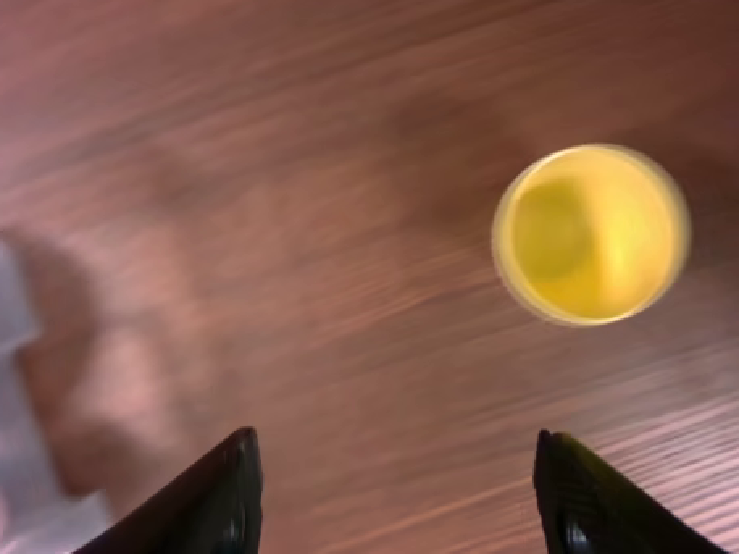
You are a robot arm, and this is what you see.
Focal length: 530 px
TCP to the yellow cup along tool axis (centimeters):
20.8
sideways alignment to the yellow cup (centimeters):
10.0 right
